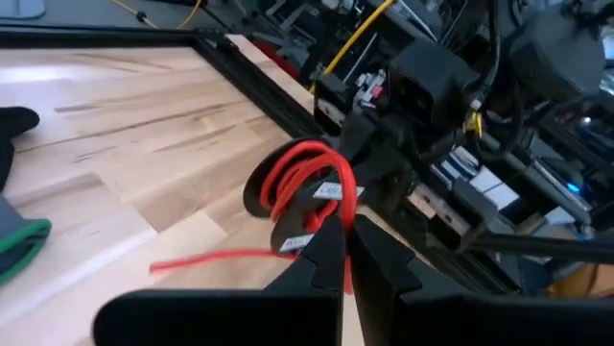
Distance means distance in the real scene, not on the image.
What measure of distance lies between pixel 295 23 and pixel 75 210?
2647 mm

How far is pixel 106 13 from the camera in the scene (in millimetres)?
1959

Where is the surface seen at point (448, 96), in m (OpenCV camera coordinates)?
(0.089, -0.051, 0.199)

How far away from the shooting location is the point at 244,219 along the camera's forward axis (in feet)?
1.122

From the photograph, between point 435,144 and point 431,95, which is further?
point 435,144

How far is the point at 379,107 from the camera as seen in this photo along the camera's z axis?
0.247m

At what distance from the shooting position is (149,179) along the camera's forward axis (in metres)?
0.314

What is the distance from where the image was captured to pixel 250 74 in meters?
0.554

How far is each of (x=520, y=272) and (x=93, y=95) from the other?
0.697 m

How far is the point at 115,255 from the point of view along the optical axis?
24.9cm

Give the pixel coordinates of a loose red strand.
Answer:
(200, 259)

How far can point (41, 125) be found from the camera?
292 millimetres

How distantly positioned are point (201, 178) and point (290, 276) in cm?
31.0

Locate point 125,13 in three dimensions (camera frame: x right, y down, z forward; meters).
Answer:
(-1.252, -1.097, 2.081)

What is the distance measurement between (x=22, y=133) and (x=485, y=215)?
38.4 cm

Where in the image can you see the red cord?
[348,192]

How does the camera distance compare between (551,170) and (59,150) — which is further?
(551,170)

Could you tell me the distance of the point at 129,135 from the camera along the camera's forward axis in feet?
1.109

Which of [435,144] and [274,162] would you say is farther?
[435,144]
